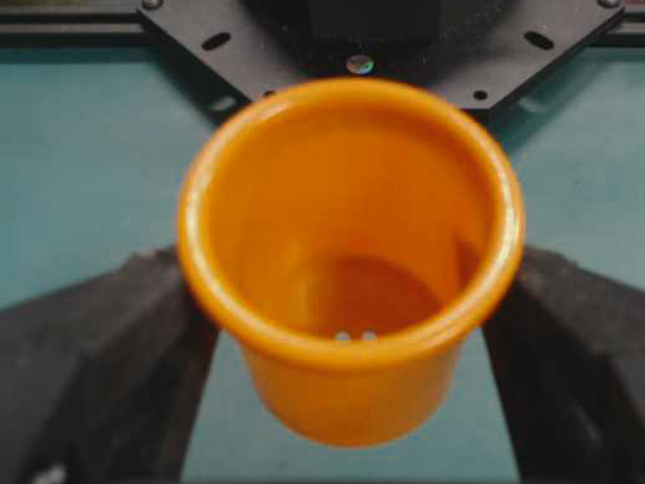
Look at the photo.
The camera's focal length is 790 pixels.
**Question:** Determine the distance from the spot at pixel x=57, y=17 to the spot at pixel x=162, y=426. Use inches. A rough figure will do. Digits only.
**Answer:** 8

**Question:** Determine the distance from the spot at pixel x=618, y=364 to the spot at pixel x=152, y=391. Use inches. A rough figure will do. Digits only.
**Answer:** 3

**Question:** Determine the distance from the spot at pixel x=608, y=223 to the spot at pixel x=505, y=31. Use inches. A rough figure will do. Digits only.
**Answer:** 3

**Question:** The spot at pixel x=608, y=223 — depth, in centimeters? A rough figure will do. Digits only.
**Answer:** 23

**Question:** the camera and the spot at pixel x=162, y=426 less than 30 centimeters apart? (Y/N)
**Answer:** Y

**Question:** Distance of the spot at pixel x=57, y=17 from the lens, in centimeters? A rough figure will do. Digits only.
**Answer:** 30

